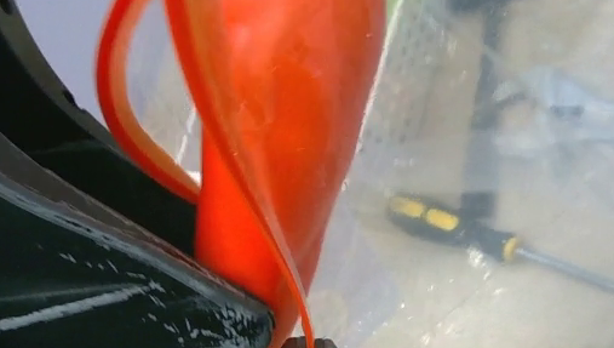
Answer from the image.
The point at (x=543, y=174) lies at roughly 363mm from the camera.
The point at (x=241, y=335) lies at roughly 131mm from the camera.
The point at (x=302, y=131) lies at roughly 128mm from the camera.
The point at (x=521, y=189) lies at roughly 370mm from the camera.
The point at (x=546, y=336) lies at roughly 325mm from the camera.
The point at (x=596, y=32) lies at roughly 378mm from the camera.
